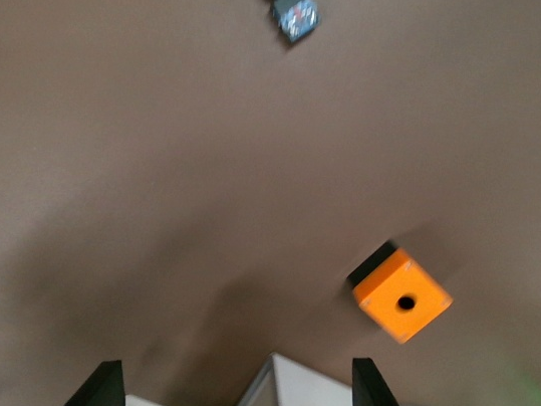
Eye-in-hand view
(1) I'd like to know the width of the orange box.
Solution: 3.9 inches
